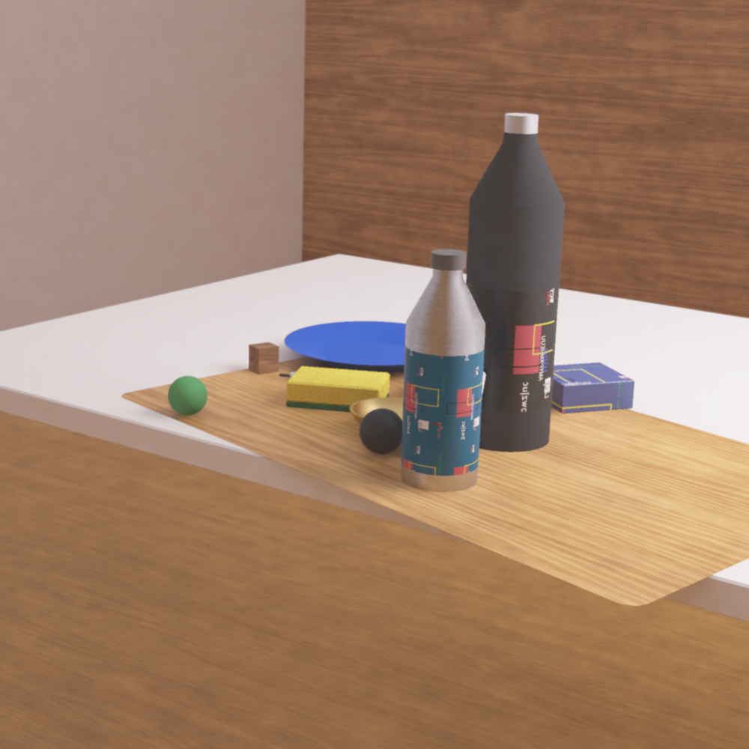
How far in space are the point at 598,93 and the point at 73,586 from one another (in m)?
2.78

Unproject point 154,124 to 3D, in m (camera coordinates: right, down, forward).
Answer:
(-0.740, -0.841, 4.613)

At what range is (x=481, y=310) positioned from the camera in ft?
4.17

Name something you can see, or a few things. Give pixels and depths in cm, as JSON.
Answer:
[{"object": "block", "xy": [264, 358], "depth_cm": 153.0}]

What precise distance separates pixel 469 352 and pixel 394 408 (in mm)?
234

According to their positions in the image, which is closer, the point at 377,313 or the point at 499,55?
the point at 377,313

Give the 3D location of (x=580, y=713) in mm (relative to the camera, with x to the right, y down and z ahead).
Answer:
(317, 522, 2111)

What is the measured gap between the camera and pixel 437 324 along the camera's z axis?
1.15m

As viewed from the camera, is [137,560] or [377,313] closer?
[377,313]

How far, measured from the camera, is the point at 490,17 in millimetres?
4739

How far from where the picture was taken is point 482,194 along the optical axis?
125.3 centimetres

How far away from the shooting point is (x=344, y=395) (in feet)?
4.59

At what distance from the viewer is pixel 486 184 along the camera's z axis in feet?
4.11

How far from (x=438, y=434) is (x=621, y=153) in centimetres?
357.2

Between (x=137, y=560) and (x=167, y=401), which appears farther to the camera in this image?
(x=137, y=560)

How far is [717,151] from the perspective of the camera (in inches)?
172.55

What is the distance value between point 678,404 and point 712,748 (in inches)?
30.72

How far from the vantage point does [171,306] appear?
184.8 centimetres
